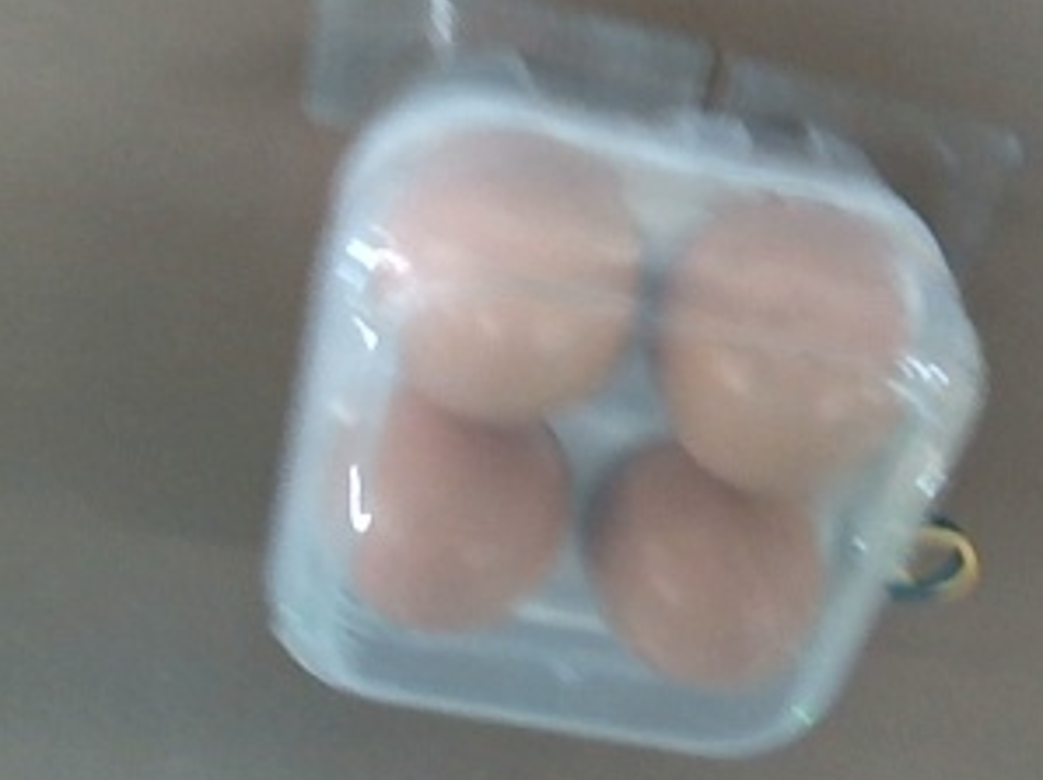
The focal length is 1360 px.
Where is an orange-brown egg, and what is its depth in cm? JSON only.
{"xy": [701, 568], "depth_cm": 23.1}
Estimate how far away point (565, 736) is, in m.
0.311
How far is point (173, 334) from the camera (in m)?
0.256
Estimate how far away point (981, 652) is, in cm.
30.8
